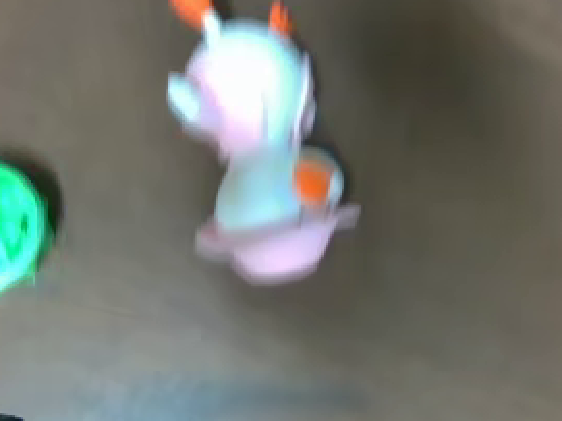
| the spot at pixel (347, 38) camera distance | 33 centimetres |
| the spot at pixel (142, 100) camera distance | 32 centimetres |
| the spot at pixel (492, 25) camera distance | 33 centimetres |
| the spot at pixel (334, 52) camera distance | 32 centimetres |
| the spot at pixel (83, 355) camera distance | 29 centimetres |
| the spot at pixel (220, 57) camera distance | 27 centimetres |
